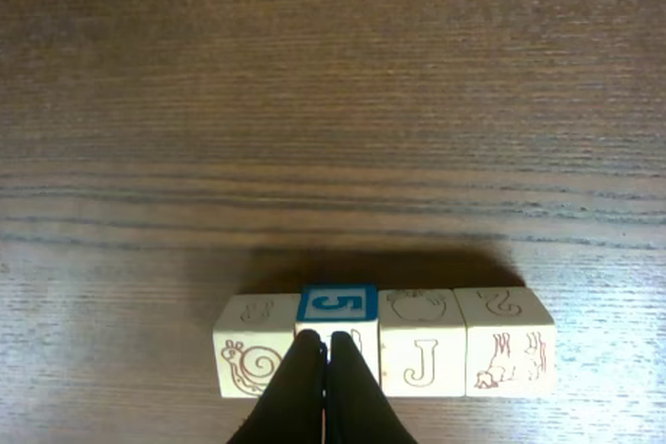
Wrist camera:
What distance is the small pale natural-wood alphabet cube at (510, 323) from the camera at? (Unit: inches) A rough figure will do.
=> 6 inches
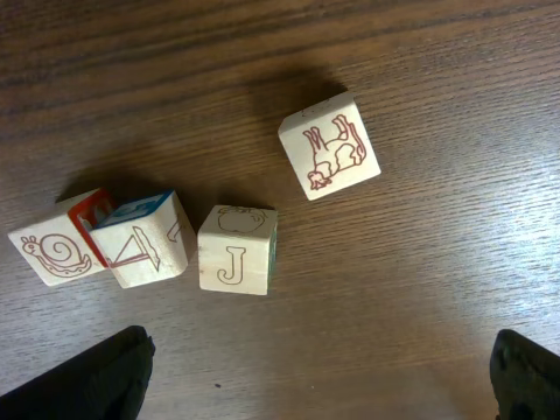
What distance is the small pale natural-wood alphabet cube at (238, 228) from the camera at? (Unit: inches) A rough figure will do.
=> 6 inches
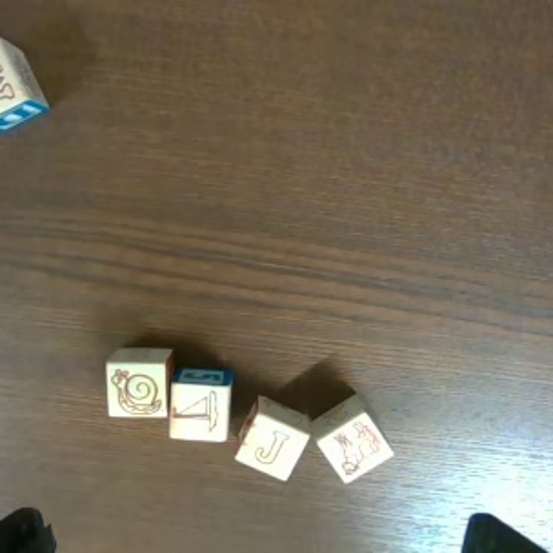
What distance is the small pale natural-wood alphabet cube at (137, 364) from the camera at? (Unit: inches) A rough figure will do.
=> 12 inches
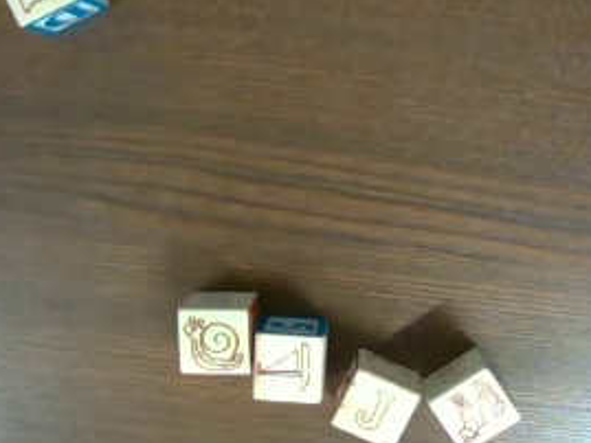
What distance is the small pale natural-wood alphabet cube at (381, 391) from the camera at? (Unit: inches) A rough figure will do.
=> 12 inches
